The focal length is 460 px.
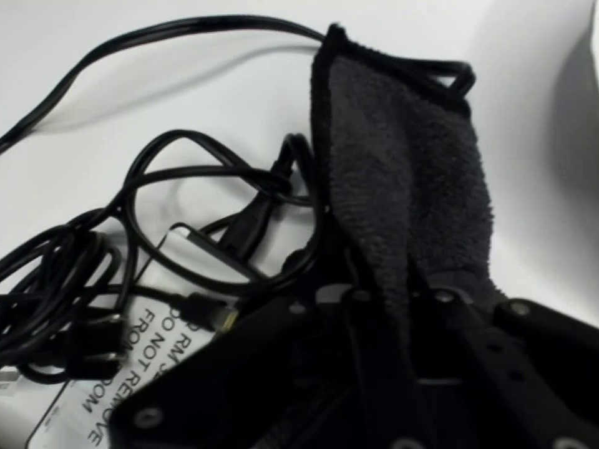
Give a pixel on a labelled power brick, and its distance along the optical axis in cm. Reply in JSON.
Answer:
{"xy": [150, 348], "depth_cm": 17.3}

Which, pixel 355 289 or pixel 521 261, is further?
pixel 521 261

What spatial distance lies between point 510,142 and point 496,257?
0.049 meters

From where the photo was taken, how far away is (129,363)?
174mm

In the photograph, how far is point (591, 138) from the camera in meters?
0.185

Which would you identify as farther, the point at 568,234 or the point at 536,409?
the point at 568,234

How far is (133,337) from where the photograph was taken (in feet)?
0.579

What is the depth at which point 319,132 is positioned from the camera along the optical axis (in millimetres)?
139

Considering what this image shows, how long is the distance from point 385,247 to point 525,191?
0.089 meters

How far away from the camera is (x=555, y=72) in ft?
0.640

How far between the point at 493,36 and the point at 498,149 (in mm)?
54

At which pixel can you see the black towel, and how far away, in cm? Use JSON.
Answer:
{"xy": [402, 168], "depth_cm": 13.8}

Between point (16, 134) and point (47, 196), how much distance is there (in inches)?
1.71

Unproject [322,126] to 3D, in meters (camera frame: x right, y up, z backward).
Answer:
(0.007, 0.030, -0.138)

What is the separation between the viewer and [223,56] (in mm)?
235

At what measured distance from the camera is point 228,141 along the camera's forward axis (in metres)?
0.222

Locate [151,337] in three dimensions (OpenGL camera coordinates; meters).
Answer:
(-0.057, -0.043, -0.175)

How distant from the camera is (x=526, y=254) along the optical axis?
0.589 ft

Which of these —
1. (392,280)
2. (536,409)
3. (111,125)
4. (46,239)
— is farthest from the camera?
(111,125)

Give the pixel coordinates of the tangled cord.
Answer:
(50,296)
